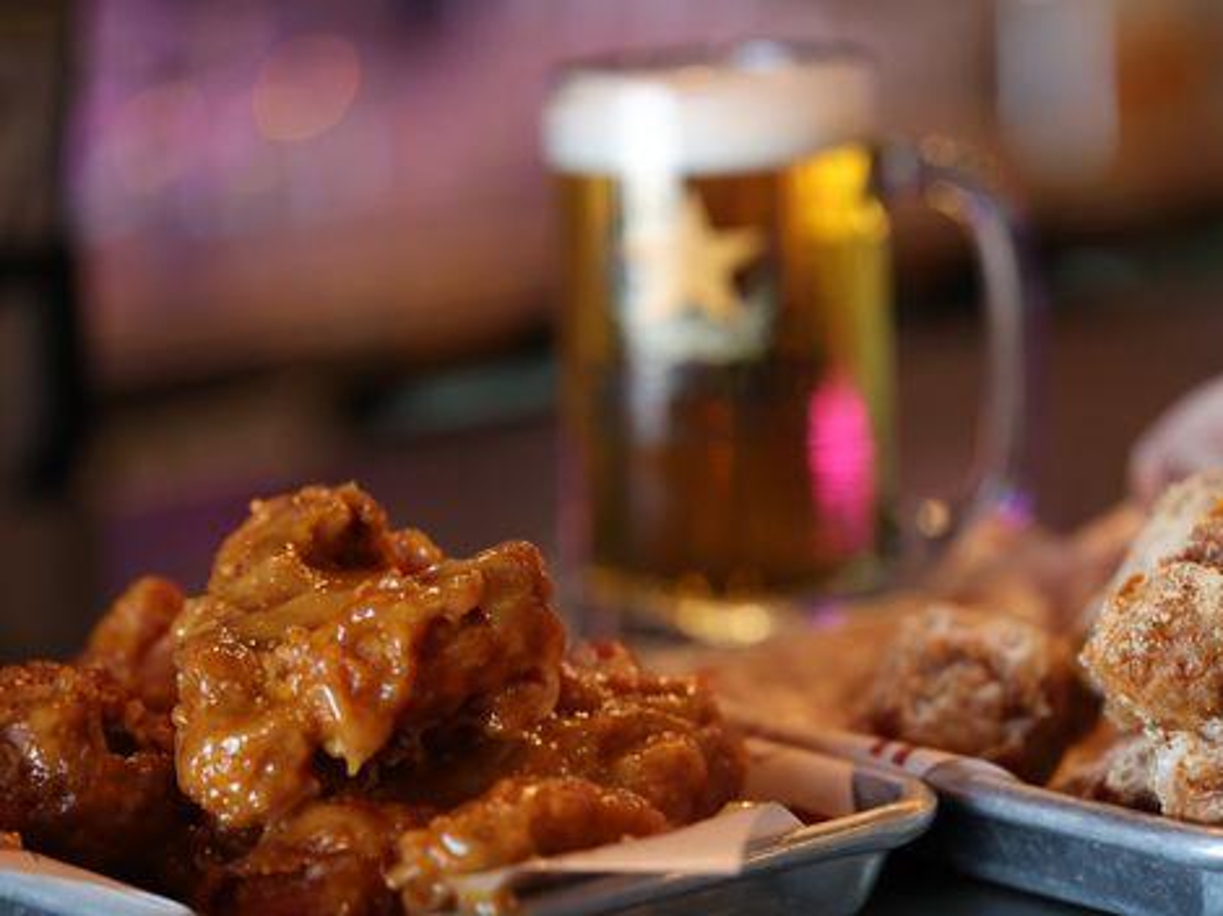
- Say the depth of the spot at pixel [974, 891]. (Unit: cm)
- approximately 80.1 cm
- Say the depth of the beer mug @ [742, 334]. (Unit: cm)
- approximately 104.0 cm
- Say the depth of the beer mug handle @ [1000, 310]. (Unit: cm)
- approximately 110.5 cm
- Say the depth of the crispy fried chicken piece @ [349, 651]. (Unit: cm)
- approximately 75.7 cm
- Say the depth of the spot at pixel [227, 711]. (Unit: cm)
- approximately 76.0 cm
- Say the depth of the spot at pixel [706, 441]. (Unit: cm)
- approximately 104.3 cm
